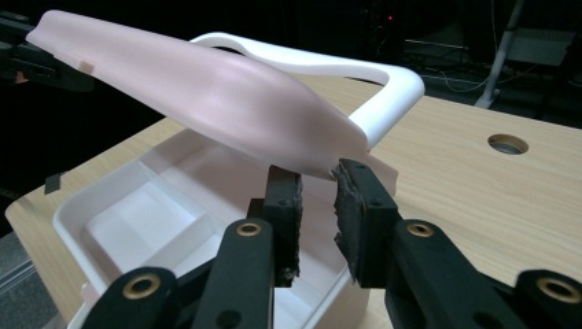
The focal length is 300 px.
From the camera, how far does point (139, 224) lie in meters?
0.257

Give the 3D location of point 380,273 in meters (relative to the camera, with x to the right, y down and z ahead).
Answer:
(0.023, 0.028, 0.077)

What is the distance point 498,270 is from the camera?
0.943 ft

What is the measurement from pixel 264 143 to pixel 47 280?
0.385 metres

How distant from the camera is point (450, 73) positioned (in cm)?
190.6

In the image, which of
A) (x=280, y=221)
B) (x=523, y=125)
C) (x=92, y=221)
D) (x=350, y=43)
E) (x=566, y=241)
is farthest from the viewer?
(x=350, y=43)

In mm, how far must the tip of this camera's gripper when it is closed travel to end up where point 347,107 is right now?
456

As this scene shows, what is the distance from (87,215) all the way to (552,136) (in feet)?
1.905

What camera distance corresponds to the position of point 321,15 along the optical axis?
159.1cm

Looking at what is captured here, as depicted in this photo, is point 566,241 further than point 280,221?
Yes

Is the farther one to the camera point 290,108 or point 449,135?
point 449,135

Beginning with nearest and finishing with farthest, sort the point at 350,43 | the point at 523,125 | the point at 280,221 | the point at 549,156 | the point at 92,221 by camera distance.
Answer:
1. the point at 280,221
2. the point at 92,221
3. the point at 549,156
4. the point at 523,125
5. the point at 350,43

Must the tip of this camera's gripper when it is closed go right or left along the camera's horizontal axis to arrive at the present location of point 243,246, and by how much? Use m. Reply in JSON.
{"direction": "left", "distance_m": 0.019}

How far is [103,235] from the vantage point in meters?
0.248

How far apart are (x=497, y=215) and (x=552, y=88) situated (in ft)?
3.298

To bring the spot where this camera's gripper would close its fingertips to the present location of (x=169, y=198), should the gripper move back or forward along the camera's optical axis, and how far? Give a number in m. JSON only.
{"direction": "forward", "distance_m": 0.165}

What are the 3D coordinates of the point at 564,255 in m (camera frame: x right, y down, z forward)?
(0.269, 0.090, 0.291)

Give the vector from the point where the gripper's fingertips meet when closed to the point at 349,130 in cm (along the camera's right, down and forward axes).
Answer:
(1.2, -1.9, -0.5)

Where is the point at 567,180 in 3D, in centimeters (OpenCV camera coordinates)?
(33.8, 2.0, 36.1)

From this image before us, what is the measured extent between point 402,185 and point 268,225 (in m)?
0.348

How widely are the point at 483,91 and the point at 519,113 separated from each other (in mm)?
261

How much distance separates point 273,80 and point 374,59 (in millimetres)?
2053

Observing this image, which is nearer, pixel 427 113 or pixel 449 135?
pixel 449 135

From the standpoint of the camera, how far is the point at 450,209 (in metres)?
0.348

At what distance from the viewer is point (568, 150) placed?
1.313ft

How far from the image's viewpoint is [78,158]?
3.305 feet

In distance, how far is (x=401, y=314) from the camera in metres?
0.066
